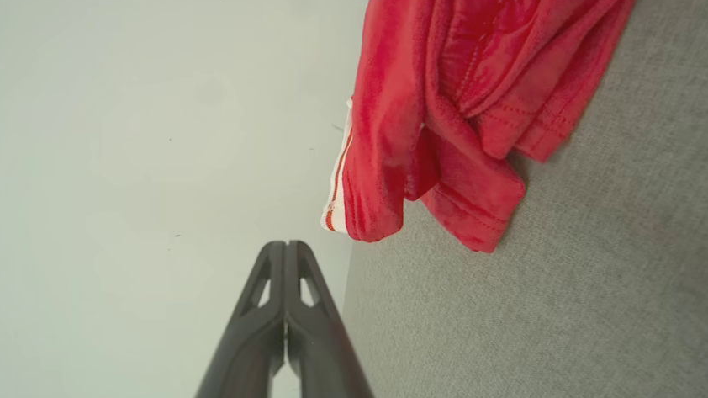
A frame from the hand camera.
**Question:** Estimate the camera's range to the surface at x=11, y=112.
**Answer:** 0.484 m

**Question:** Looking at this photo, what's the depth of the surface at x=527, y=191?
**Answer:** 0.184 m

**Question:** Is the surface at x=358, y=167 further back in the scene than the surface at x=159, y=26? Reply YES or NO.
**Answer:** NO

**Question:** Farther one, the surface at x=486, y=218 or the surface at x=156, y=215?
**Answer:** The surface at x=156, y=215

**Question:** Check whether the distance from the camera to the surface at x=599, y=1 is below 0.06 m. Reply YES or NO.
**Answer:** NO

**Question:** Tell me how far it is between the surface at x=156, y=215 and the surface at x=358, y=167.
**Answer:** 0.486 m

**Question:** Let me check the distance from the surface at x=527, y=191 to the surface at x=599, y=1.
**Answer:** 0.075 m

